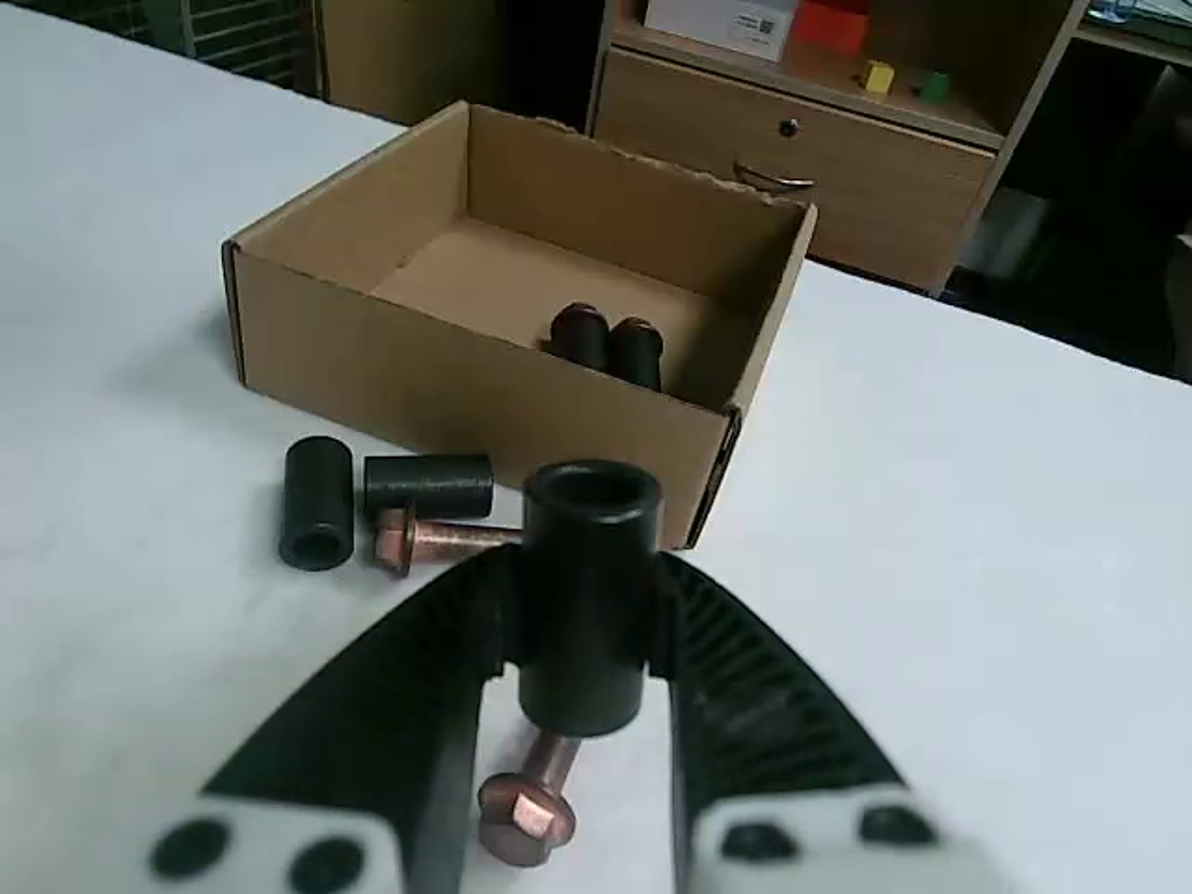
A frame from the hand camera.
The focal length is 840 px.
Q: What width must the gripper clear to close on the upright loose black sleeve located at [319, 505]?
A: ~1.8 centimeters
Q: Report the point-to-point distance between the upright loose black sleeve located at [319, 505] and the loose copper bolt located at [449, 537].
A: ~3.4 centimeters
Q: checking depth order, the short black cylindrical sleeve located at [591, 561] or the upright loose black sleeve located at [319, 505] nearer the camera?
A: the short black cylindrical sleeve
